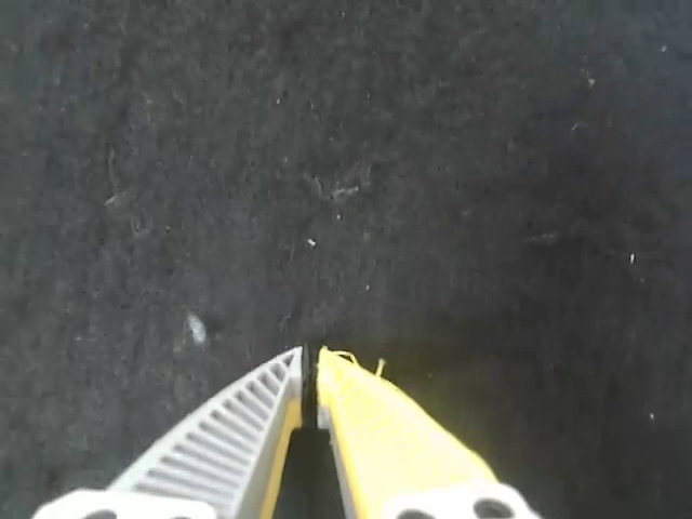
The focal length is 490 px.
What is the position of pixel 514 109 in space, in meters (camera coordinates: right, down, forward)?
(0.055, -0.045, 0.150)

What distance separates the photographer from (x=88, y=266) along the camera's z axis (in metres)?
0.14

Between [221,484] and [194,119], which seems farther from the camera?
[194,119]

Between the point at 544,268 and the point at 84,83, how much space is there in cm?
14.3

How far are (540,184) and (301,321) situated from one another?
0.08 metres

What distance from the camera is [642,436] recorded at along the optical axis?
0.462 ft

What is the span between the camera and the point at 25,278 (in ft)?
0.44

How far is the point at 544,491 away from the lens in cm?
13.7

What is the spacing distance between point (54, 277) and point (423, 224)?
104mm

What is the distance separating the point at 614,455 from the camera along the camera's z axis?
0.14 meters

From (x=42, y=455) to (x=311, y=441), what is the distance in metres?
0.07

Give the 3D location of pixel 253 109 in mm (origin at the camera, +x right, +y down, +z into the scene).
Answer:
(-23, -43, 144)

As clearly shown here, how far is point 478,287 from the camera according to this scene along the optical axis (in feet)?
0.47

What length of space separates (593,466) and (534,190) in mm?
80

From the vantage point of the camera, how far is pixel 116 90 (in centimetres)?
14.2

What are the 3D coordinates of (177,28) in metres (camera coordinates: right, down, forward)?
(-0.046, -0.067, 0.145)

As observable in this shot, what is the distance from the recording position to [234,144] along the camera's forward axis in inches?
5.60

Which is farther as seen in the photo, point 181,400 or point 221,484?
point 181,400

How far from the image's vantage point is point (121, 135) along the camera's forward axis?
0.14 metres

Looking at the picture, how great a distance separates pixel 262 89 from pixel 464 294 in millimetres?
84

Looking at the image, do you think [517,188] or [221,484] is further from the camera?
[517,188]
